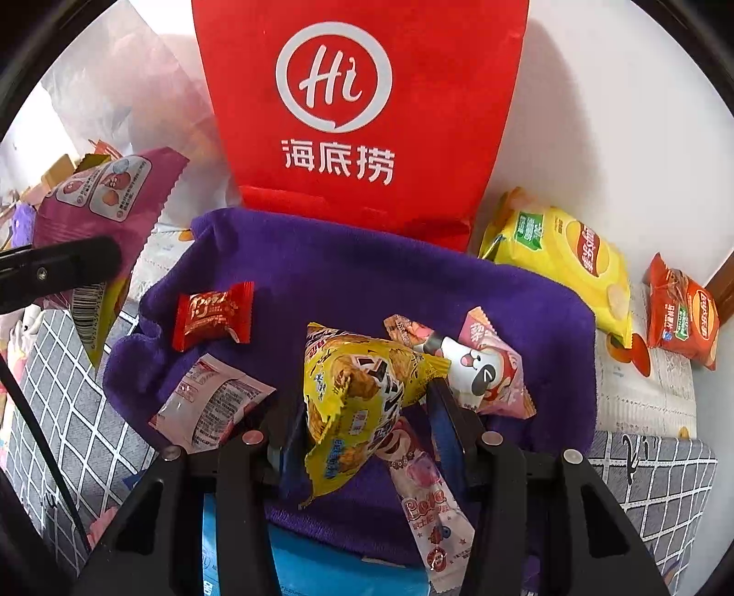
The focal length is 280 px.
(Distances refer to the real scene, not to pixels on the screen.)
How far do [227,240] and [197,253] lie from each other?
3.2 cm

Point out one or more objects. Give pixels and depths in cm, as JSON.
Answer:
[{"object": "purple towel", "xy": [344, 274], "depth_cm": 22.8}, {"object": "pink cartoon packet", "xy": [486, 366], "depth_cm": 12.7}, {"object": "small red candy", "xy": [213, 316], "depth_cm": 18.3}, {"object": "white-and-pink sachet", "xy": [211, 404], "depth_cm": 14.7}]

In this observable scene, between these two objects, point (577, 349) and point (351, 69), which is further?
point (577, 349)

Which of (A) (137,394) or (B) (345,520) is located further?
(A) (137,394)

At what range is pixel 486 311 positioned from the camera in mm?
211

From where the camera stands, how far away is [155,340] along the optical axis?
16.4 cm

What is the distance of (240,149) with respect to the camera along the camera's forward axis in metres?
0.20

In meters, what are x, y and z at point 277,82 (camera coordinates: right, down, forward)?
(-0.067, -0.162, 0.142)

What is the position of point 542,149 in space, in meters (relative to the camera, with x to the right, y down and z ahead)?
(0.172, -0.164, 0.212)

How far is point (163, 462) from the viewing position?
5.4 cm

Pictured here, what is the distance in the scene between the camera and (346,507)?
5.24 inches

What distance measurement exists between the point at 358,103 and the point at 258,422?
213 millimetres

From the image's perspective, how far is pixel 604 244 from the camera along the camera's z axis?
0.22 meters

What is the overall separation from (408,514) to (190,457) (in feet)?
0.34

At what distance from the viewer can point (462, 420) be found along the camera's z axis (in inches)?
3.23

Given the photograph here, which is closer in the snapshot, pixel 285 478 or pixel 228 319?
pixel 285 478

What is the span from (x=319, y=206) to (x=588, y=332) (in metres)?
0.24

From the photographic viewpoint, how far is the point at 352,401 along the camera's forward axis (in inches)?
2.88
